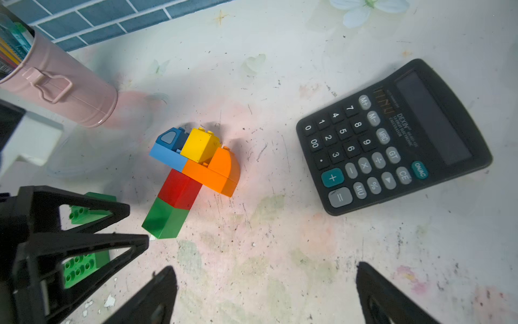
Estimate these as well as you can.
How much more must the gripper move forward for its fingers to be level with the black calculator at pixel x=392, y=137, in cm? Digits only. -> 12.9
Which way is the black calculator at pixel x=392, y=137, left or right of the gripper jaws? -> right
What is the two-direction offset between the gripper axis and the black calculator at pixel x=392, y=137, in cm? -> 14.0 right, 2.7 up
